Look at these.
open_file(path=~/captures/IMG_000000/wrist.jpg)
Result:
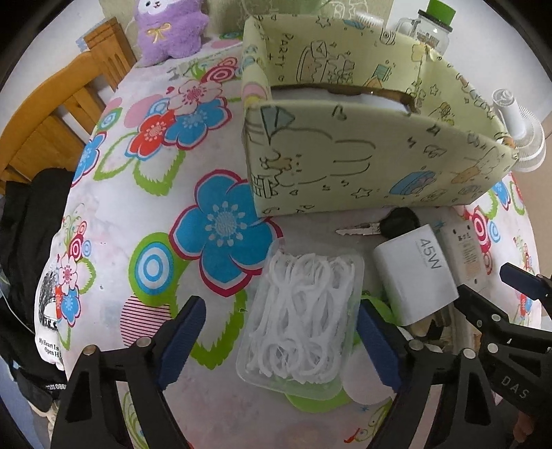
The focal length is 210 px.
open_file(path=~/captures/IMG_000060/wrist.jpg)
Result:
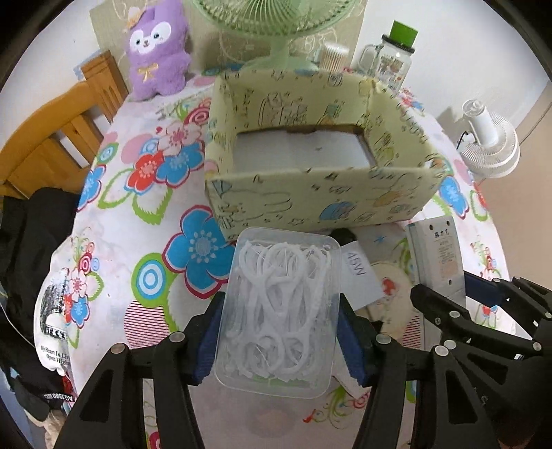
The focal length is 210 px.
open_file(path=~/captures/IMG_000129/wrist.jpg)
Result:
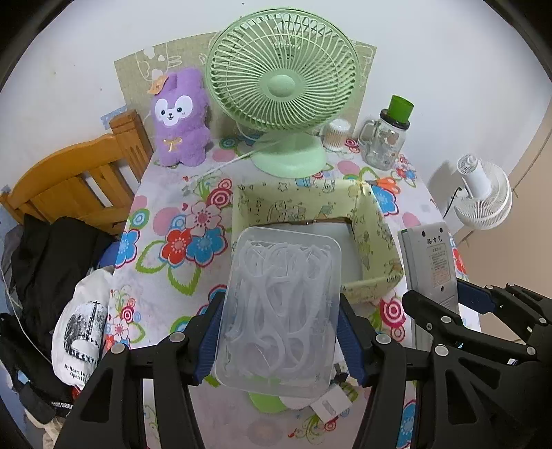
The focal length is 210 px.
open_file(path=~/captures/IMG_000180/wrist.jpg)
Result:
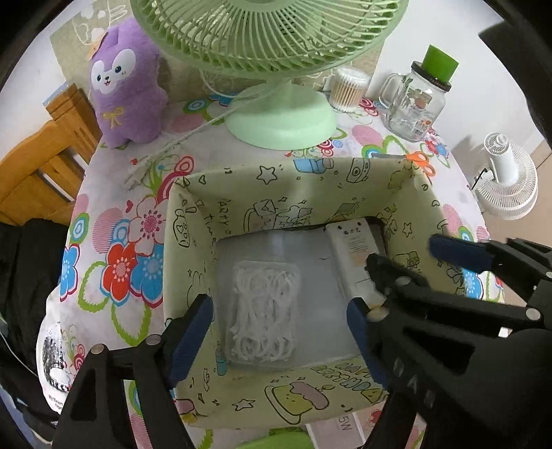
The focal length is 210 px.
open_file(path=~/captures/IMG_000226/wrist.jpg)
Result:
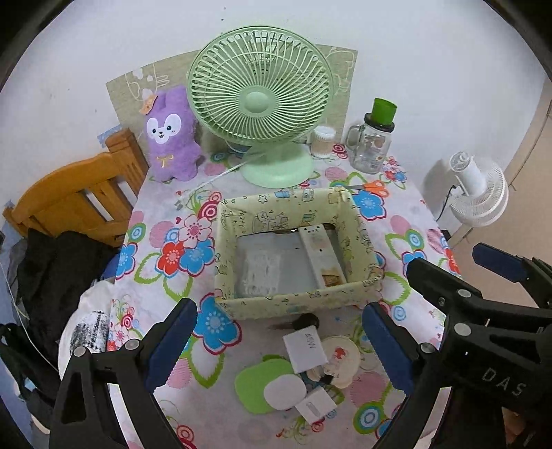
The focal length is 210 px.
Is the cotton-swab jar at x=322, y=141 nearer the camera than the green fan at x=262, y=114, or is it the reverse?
green fan
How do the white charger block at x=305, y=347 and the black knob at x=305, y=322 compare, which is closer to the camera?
white charger block
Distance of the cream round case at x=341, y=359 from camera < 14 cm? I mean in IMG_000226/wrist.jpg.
no
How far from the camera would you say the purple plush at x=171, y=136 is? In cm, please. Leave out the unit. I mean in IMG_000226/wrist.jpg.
36.8
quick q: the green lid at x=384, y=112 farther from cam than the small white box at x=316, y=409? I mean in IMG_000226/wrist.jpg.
yes
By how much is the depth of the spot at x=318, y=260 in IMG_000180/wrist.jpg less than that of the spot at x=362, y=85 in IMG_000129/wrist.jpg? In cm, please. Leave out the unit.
18.3
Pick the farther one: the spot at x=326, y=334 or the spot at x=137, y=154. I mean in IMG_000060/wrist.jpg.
spot at x=137, y=154
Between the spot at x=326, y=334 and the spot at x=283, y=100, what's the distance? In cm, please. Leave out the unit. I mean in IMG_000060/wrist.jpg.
22.9
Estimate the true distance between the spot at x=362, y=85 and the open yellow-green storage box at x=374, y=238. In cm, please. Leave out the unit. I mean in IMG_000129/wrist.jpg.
40.3
